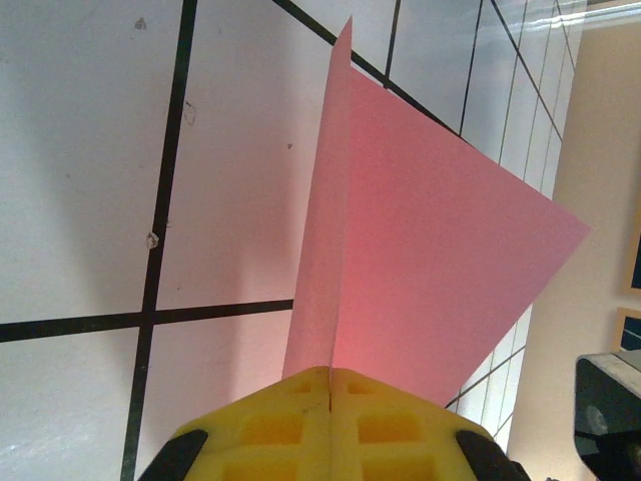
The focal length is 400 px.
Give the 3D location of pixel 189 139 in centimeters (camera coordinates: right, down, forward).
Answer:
(-3.5, -2.8, 10.7)

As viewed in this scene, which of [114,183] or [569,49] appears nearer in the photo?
[114,183]

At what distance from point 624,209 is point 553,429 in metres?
0.343

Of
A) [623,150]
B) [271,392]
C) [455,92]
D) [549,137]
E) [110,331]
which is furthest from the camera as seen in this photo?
[623,150]

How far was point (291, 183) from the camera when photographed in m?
0.141

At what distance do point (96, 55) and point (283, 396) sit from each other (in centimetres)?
8.3

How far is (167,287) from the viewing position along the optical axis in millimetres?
109

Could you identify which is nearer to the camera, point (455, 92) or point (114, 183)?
point (114, 183)

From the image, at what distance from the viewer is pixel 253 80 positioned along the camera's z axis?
0.397 ft

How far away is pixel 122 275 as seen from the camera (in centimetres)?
9.8

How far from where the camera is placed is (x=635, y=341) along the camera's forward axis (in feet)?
1.801

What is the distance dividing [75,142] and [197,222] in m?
0.037

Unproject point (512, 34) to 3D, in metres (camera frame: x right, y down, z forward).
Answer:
(0.155, -0.166, 0.313)

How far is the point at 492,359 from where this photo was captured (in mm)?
426

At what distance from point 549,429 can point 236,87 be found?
699mm

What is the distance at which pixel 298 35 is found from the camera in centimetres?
13.3

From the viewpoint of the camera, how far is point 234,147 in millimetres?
119
